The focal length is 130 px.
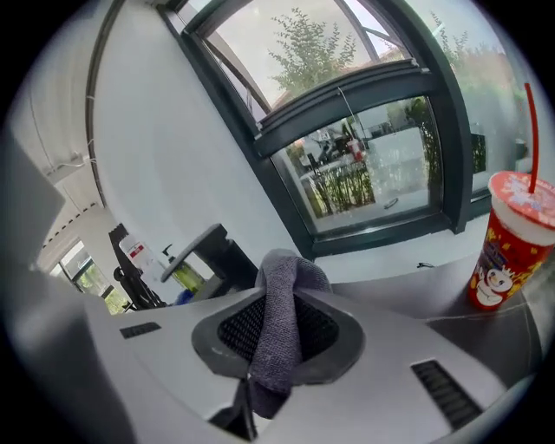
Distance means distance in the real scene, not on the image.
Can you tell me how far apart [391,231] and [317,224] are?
1.319 feet

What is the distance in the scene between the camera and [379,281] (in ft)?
0.505

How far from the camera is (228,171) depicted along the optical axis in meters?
0.388

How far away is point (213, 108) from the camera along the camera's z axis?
358 mm

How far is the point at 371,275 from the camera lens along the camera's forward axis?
0.469 m

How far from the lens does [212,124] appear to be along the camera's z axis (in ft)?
1.154

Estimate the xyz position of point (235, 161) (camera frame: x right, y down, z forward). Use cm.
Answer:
(-15.4, -21.3, 41.4)

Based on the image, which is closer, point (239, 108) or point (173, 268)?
point (173, 268)

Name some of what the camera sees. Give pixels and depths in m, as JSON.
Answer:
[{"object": "grey cloth", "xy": [280, 329], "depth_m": 0.080}]

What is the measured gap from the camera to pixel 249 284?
0.172 m

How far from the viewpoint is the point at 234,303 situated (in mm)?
72

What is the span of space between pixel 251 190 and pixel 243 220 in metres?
0.117

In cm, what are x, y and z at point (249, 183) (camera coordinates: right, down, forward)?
(-11.0, -14.3, 45.1)

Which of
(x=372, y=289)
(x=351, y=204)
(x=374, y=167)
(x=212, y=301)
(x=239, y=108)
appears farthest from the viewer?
(x=351, y=204)

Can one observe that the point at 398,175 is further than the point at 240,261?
Yes

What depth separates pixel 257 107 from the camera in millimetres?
418

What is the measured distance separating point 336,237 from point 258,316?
2.335 ft

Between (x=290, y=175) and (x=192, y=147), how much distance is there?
1.516ft
